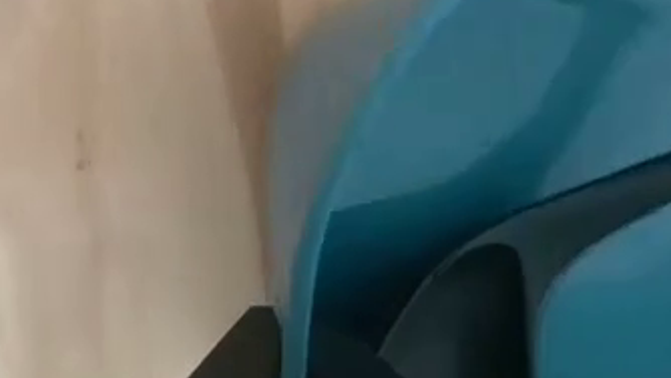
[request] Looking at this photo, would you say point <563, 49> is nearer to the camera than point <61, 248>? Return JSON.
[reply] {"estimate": false}
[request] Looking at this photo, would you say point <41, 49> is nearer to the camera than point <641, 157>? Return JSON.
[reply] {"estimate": true}
